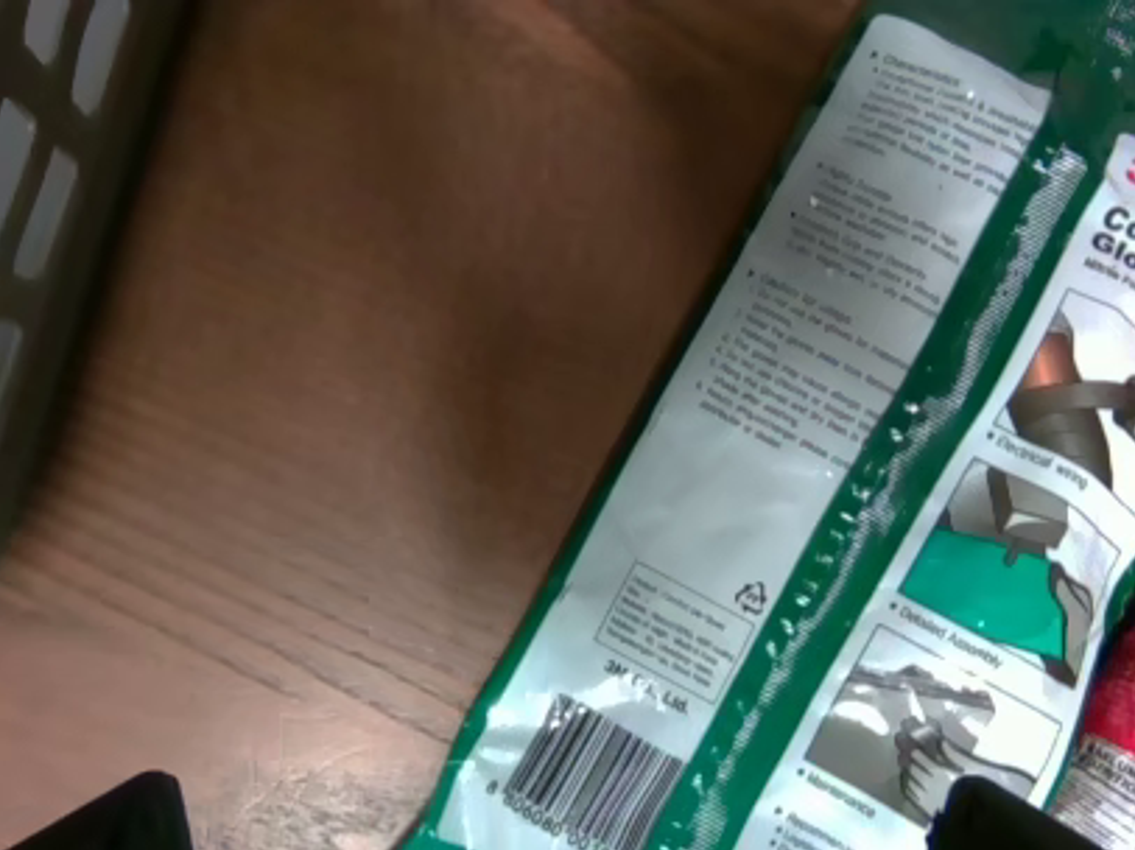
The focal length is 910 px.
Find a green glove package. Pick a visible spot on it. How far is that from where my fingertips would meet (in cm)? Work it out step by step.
Where the fingertips would meet: at (537, 834), depth ≈ 9.5 cm
Green glove package: at (1066, 197), depth ≈ 22.2 cm
Forward = object depth - fingertip depth = 22.2 - 9.5 = 12.7 cm
Right of the fingertips ≈ 12.9 cm
Down from the fingertips ≈ -11.2 cm
Distance = √(forward² + right² + down²) = √(12.7² + 12.9² + (-11.2)²) = 21.3 cm
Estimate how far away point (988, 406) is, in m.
0.22
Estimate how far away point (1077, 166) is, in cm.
22.3
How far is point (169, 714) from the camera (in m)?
0.23
